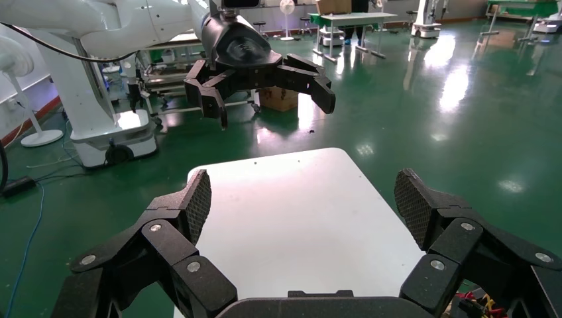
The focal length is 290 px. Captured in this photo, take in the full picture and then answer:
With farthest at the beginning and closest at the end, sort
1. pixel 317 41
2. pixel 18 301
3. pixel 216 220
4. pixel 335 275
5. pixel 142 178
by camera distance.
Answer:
pixel 317 41 > pixel 142 178 > pixel 18 301 > pixel 216 220 > pixel 335 275

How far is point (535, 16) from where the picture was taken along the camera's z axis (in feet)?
21.727

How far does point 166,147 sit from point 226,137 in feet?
1.755

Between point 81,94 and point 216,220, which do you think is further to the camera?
point 81,94

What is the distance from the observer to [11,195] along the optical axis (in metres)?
2.020

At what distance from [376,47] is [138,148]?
16.162 ft

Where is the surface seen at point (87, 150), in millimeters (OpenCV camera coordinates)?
(-1477, -86, 2163)

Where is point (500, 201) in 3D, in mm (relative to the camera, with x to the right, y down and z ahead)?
(1419, 255, 1872)

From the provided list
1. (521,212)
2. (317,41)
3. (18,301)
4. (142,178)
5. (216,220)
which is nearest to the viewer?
(216,220)

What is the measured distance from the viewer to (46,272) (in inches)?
58.29

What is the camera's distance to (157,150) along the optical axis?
2.507 m

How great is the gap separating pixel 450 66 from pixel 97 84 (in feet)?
15.267

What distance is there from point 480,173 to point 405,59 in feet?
10.647

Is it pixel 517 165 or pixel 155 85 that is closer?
pixel 517 165

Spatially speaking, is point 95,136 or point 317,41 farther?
point 317,41

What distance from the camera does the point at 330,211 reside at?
0.818 meters

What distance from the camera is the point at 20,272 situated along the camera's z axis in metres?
1.483

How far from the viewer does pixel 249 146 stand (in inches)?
99.66

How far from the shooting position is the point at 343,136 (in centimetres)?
264.8

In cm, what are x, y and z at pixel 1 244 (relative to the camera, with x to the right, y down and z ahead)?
(-161.6, 47.5, 164.6)

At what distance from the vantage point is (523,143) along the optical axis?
2.465 meters

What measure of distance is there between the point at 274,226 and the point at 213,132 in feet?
7.058

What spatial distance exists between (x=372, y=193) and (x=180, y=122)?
2.523 m
